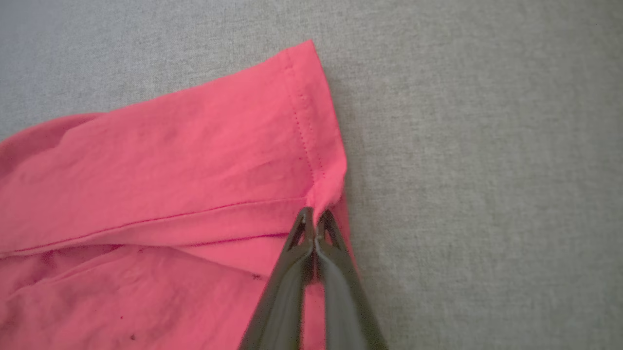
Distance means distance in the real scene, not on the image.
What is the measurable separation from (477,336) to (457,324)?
1.1 centimetres

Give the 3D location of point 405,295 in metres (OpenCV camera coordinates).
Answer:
(0.041, 0.044, 0.104)

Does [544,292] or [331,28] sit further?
[331,28]

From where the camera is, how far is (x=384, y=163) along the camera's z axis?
112mm

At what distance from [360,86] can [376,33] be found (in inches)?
1.24

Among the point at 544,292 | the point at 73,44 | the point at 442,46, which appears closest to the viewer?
the point at 544,292

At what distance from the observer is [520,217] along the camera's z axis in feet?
0.335

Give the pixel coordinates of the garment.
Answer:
[170, 170]

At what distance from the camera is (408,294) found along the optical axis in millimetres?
104

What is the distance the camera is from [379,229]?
10.8 centimetres

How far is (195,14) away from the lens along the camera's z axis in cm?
14.4

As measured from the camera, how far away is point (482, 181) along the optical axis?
0.347ft

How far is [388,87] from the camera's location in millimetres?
117

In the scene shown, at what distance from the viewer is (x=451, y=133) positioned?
11.0 cm

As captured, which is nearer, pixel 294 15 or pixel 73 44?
pixel 294 15

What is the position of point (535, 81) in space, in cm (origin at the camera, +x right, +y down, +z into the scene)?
(10.5, -5.4, 10.9)

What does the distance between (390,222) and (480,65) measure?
89 mm

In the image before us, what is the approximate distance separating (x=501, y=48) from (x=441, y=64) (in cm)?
3.1
